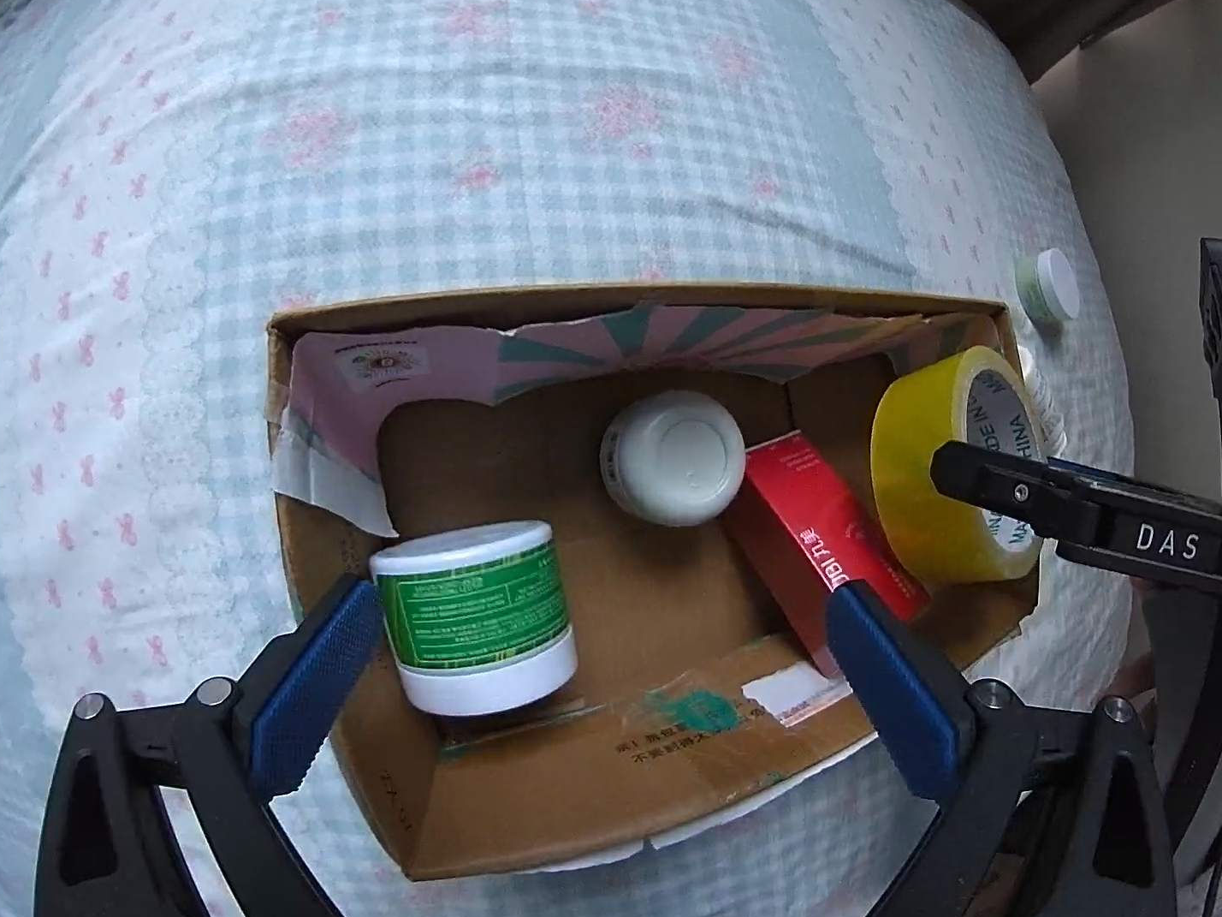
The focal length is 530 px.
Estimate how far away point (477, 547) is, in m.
0.156
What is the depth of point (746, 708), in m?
0.189
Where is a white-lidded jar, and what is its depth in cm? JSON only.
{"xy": [673, 455], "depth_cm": 20.2}
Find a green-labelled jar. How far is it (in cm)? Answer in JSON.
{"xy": [478, 617], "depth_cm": 15.3}
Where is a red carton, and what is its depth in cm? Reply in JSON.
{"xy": [821, 541], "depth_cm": 20.4}
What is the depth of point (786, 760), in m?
0.154
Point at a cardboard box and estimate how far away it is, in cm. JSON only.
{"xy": [571, 814], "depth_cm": 14.1}
